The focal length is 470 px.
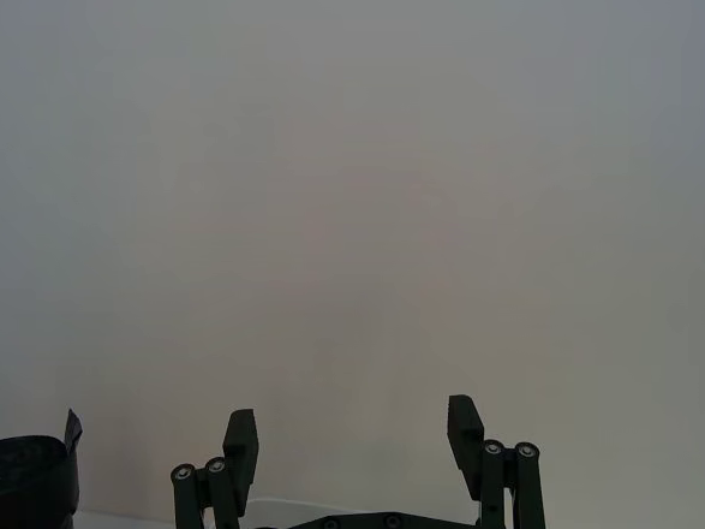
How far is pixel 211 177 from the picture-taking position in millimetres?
278

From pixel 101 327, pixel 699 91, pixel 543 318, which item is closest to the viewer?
pixel 699 91

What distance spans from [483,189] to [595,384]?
152 mm

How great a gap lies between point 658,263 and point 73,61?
13.97 inches

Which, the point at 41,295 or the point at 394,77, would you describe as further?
the point at 41,295

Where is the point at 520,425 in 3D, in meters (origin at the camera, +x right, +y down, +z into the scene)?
(0.115, 0.110, 0.324)

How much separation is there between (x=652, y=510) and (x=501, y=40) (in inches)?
13.41

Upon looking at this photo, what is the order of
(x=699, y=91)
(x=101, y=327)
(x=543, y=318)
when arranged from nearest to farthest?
(x=699, y=91)
(x=543, y=318)
(x=101, y=327)

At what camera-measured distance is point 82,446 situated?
0.354 meters

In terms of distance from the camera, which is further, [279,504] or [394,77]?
[279,504]

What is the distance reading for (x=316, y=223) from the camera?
28.3 cm

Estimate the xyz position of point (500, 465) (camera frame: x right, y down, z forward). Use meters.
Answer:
(0.043, 0.059, 0.139)

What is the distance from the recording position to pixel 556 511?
0.349 m

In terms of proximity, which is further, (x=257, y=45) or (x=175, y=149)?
(x=175, y=149)

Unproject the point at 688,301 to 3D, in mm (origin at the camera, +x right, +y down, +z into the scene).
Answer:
(202, 22, 287)

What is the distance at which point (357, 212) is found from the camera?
0.280 meters

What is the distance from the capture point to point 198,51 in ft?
0.835

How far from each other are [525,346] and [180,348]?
0.748 ft

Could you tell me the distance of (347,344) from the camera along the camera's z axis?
310mm

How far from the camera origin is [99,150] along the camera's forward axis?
0.905ft

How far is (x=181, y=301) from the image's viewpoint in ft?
1.006

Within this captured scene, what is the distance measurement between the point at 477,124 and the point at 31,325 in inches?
12.56

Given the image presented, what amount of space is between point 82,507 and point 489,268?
37.3 cm
